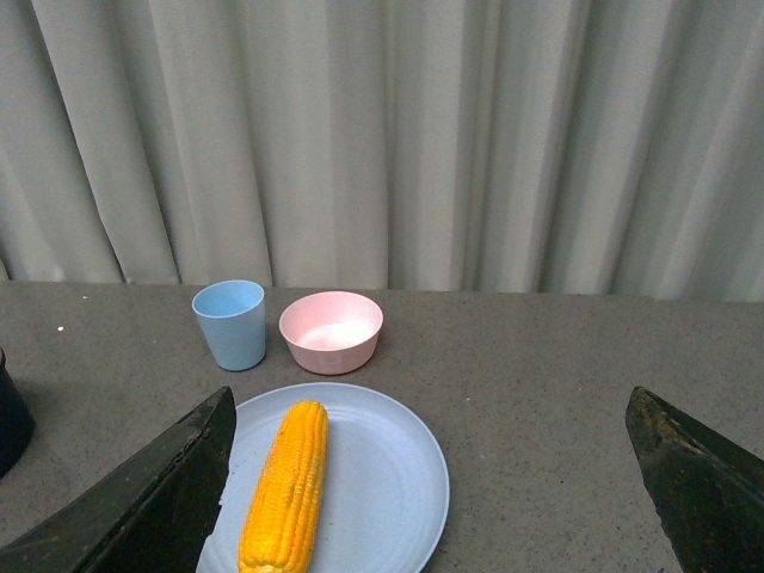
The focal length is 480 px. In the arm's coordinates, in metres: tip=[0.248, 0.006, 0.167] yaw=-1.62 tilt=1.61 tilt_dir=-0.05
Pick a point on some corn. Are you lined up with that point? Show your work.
Corn: pixel (288, 484)
Spot straight below the gripper: below the image
Error right in the image ≈ -0.085 m
Error up in the image ≈ 0.168 m
Image right, in the arm's axes = (cos(yaw), sin(yaw)) = (cos(-1.62), sin(-1.62)) = (-0.049, -0.999)
Image up, in the arm's axes = (-sin(yaw), cos(yaw)) = (0.999, -0.049)
Move = error right · image right + error up · image up = -0.085 · (-0.049, -0.999) + 0.168 · (0.999, -0.049) = (0.172, 0.077) m
New position = tip + move = (0.248, 0.006) + (0.172, 0.077) = (0.420, 0.083) m
Length of the move = √(0.172² + 0.077²) = 0.188 m
Lined up (within 0.02 m)? 0.188 ≥ 0.02, so no
